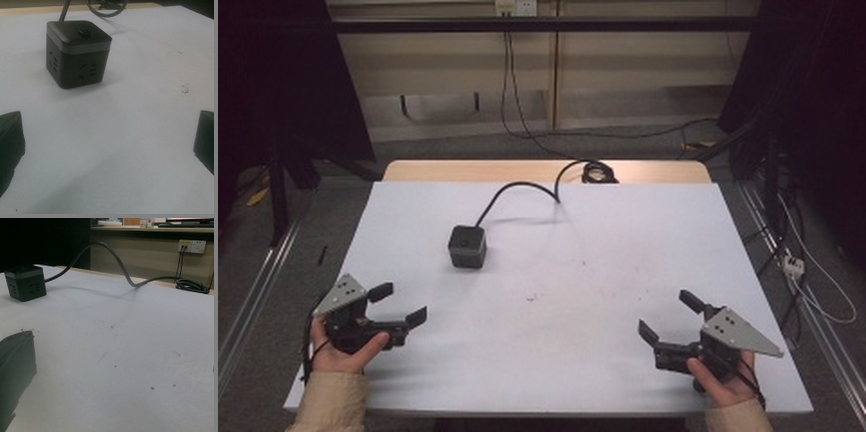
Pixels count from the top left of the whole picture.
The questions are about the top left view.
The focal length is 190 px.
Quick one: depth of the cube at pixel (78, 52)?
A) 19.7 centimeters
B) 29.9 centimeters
A
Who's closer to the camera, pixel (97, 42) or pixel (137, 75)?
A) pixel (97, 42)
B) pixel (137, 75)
A
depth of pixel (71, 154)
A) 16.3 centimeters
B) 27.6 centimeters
A
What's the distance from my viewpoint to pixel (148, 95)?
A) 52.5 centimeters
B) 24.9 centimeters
B
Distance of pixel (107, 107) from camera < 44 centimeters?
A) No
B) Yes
B
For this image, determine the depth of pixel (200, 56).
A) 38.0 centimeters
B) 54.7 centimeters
A
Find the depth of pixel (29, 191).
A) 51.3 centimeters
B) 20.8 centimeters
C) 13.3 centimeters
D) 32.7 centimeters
C
